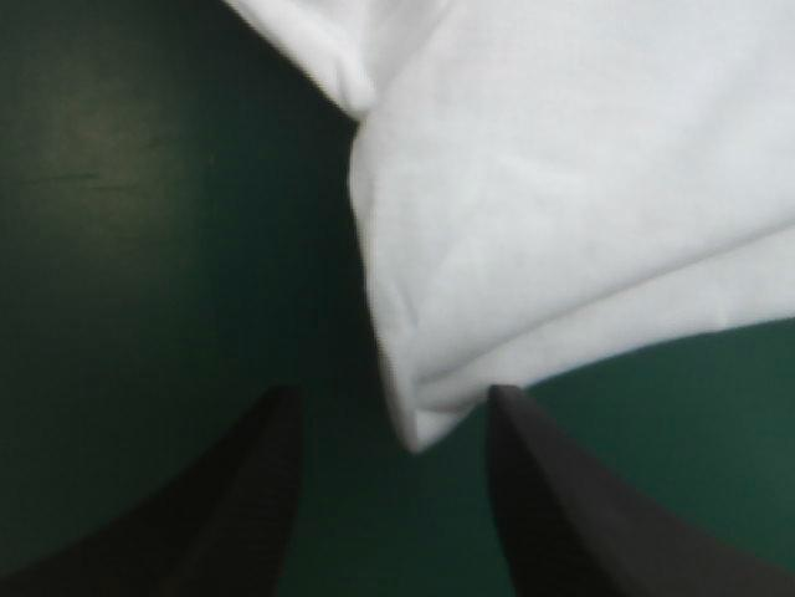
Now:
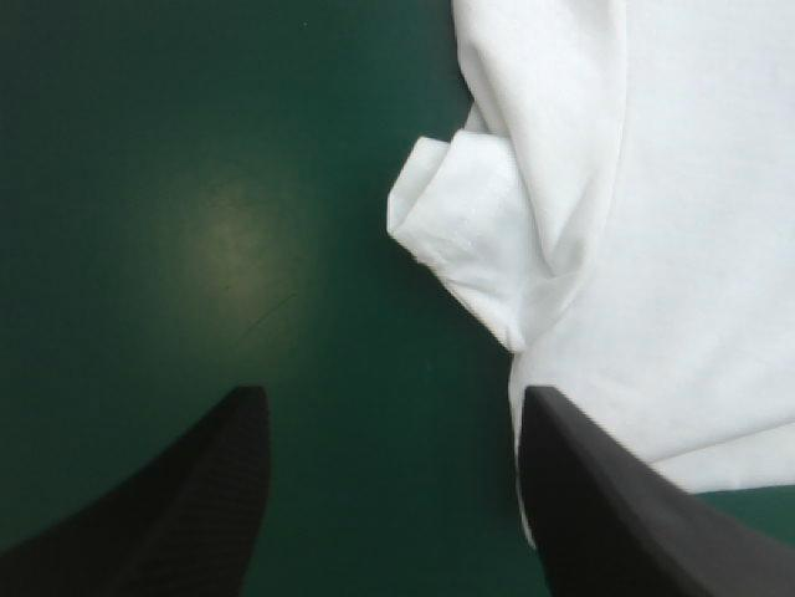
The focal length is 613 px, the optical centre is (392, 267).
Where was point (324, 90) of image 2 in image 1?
out of view
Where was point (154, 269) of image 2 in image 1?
out of view
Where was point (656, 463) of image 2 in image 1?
[604, 301]
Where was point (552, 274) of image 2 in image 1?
out of view
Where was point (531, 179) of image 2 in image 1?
out of view
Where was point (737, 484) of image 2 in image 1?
[726, 322]
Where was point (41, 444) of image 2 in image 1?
out of view
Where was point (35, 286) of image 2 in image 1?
out of view
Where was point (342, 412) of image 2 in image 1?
[64, 267]
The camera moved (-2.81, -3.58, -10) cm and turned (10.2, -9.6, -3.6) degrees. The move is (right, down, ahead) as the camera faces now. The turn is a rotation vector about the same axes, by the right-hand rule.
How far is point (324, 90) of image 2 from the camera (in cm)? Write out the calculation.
In image 1: out of view, so can't triangulate
Estimated depth ≈ 22.0 cm
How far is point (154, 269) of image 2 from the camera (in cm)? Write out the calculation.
In image 1: out of view, so can't triangulate
Estimated depth ≈ 24.3 cm
